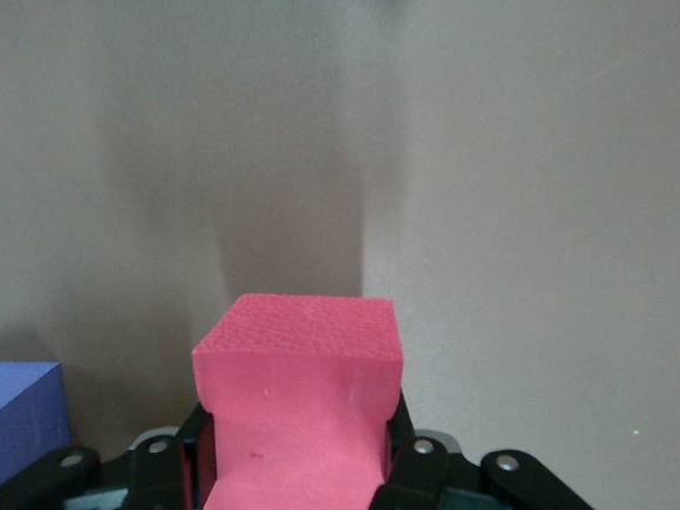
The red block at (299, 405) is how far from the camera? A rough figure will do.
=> approximately 5 in
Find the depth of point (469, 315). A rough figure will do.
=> approximately 10 in
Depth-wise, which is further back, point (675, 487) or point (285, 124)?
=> point (675, 487)
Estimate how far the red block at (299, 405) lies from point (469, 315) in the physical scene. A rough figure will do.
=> approximately 6 in
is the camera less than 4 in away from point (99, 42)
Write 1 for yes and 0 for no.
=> 0
